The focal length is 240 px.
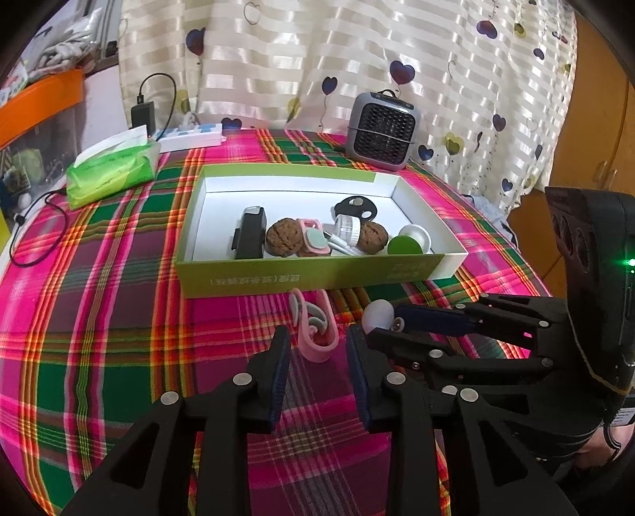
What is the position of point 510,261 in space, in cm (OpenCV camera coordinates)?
(29.0, -1.1, 28.4)

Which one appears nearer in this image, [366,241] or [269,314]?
[269,314]

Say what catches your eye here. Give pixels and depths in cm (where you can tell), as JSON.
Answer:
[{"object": "white pushpin-like hook", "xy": [378, 315], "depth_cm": 15.3}, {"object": "grey mini heater", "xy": [382, 128], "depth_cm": 35.2}, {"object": "power strip", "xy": [190, 134], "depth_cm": 33.1}, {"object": "pink clip", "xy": [313, 330], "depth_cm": 14.0}, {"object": "black block", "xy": [250, 233], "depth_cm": 17.1}, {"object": "green tissue pack", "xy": [114, 171]}]

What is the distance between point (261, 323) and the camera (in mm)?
153

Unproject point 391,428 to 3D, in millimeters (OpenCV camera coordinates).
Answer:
(25, 53, 66)

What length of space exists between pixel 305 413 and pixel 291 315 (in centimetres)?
6.6

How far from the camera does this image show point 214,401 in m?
0.064

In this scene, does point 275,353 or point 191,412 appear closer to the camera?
point 191,412

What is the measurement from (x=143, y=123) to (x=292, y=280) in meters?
0.406

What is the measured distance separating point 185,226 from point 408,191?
0.250 meters

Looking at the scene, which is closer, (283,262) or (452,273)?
(283,262)

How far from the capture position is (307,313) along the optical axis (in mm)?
151

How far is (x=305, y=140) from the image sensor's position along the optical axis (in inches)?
17.71

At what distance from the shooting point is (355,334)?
0.109 m

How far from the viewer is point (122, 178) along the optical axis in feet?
0.697

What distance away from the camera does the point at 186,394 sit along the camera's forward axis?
11.0 centimetres

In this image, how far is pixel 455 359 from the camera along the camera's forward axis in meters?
0.099

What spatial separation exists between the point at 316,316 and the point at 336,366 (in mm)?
34
